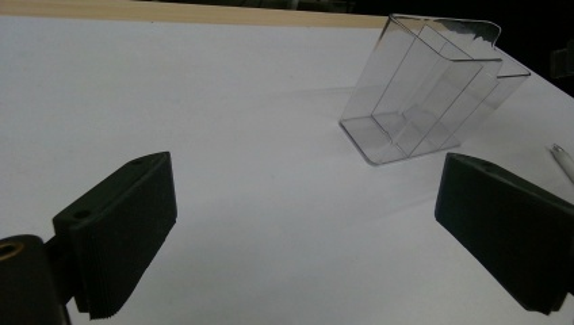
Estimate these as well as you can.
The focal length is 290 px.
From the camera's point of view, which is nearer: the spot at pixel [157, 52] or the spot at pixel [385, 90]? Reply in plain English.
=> Pretty sure it's the spot at pixel [385, 90].
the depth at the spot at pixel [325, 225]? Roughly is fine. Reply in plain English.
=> Depth: 20 cm.
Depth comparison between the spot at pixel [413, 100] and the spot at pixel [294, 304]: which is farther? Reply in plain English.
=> The spot at pixel [413, 100] is the farther one.
